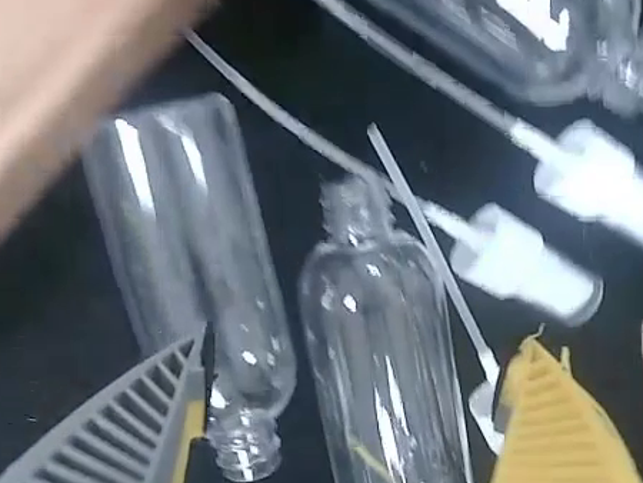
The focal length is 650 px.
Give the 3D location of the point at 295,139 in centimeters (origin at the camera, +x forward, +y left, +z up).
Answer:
(21.2, 0.9, 3.3)

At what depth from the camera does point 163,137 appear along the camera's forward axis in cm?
19.5

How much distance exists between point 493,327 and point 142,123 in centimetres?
13.3

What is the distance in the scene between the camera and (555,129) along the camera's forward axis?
214mm

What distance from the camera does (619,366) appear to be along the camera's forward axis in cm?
22.8

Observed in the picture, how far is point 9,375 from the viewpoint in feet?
0.722

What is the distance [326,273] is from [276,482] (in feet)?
0.259

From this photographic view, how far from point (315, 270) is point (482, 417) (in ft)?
0.256

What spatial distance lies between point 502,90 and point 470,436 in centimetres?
11.6

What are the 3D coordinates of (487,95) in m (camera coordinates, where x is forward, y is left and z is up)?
(0.212, -0.053, 0.047)

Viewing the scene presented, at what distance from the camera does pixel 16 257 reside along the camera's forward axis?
8.49 inches

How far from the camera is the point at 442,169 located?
214 mm

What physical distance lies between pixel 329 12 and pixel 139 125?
70 mm

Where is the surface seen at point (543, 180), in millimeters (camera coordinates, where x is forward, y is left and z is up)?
(214, -71, 19)

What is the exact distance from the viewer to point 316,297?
0.209 m

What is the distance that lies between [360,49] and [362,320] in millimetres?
86

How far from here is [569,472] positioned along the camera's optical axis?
3.77 inches

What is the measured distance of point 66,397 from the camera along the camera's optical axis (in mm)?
221
